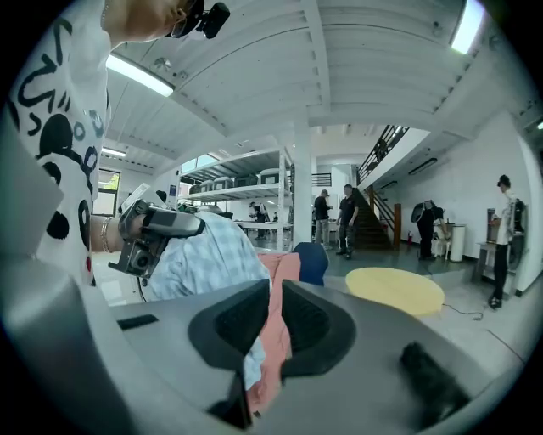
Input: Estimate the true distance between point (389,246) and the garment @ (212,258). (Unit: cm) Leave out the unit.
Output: 436.8
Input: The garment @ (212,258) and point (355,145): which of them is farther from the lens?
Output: point (355,145)
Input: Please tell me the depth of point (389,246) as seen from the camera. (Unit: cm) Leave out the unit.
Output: 284.8
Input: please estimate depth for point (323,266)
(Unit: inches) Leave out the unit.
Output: 50.6
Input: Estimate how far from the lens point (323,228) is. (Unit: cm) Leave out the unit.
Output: 340.1
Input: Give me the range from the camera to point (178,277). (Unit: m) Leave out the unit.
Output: 0.113
